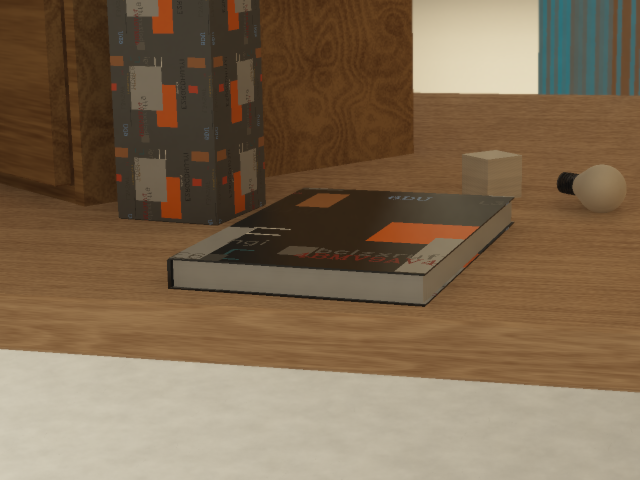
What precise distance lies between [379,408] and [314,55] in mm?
1678

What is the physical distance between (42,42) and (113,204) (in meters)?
0.116

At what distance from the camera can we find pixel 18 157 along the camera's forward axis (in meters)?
1.018

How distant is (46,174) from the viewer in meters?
0.990

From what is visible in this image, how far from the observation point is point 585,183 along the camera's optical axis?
910 millimetres

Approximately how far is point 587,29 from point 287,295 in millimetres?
5436

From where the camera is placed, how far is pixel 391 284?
72.0 centimetres

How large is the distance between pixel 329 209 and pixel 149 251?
4.28 inches

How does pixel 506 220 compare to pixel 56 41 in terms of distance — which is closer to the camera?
pixel 506 220

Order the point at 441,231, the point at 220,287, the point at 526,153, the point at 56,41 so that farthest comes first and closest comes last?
the point at 526,153 → the point at 56,41 → the point at 441,231 → the point at 220,287

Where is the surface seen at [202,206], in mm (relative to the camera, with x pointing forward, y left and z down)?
(910, 72, -21)

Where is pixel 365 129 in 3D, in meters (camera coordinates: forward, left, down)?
(1.125, -0.035, -0.084)

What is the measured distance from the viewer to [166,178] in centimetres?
91.7

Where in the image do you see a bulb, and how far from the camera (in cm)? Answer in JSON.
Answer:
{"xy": [595, 187], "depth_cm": 90.5}

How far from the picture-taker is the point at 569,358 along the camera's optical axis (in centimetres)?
67.9

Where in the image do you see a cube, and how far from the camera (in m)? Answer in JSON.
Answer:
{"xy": [492, 174], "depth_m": 0.961}

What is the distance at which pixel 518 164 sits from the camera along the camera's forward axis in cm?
97.1

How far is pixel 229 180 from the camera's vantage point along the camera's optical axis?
919 mm

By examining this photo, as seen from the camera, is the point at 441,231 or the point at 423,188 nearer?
the point at 441,231
